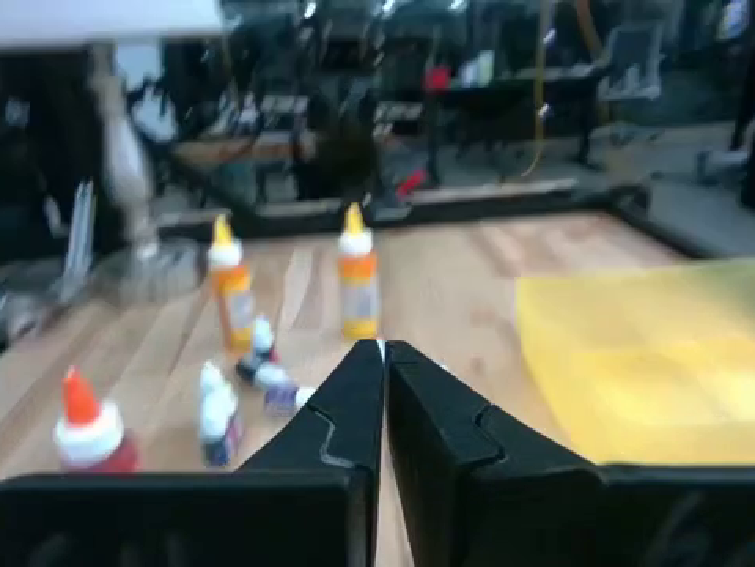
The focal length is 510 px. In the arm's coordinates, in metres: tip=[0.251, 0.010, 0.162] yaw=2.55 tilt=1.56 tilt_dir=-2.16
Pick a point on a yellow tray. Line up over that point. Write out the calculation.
Yellow tray: pixel (688, 375)
Spot straight below the gripper: below the picture
Error right in the picture: about 0.230 m
Error up in the picture: about 0.233 m
Picture right, in the arm's axes = (cos(yaw), sin(yaw)) = (cos(2.55), sin(2.55)) = (-0.830, 0.558)
Picture up, in the arm's axes = (-sin(yaw), cos(yaw)) = (-0.558, -0.830)
Move = error right * picture right + error up * picture up = 0.230 * (-0.830, 0.558) + 0.233 * (-0.558, -0.830) = (-0.321, -0.065) m
Target = tip + move = (0.251, 0.010) + (-0.321, -0.065) = (-0.070, -0.055) m
Length of the move = sqrt((-0.321)^2 + (-0.065)^2) = 0.328 m
Already lined up (within 0.02 m)? 0.328 >= 0.02, so no
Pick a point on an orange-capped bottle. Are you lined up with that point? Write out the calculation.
Orange-capped bottle: pixel (227, 268)
Spot straight below the gripper: below the picture
Error right in the picture: about -0.119 m
Error up in the picture: about 0.325 m
Picture right, in the arm's axes = (cos(yaw), sin(yaw)) = (cos(2.55), sin(2.55)) = (-0.830, 0.558)
Picture up, in the arm's axes = (-sin(yaw), cos(yaw)) = (-0.558, -0.830)
Move = error right * picture right + error up * picture up = -0.119 * (-0.830, 0.558) + 0.325 * (-0.558, -0.830) = (-0.083, -0.336) m
Target = tip + move = (0.251, 0.010) + (-0.083, -0.336) = (0.168, -0.326) m
Length of the move = sqrt((-0.083)^2 + (-0.336)^2) = 0.346 m
Lined up (within 0.02 m)? 0.346 >= 0.02, so no
